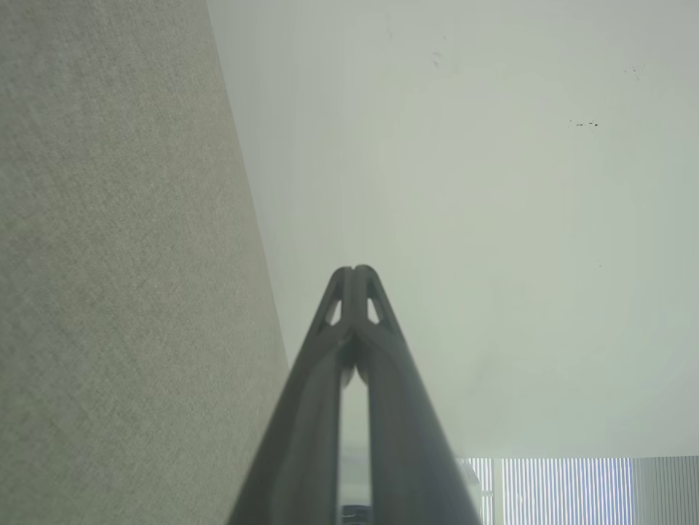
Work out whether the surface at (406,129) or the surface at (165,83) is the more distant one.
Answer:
surface at (406,129)
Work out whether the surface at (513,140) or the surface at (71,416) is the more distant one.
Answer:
surface at (513,140)
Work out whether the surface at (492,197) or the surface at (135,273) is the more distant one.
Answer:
surface at (492,197)
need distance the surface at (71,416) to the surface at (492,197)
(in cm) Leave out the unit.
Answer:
64.9
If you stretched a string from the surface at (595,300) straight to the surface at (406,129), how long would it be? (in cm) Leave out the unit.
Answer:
60.6
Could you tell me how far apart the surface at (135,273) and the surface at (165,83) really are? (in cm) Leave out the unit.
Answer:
13.0
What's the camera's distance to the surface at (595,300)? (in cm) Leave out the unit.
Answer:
78.9
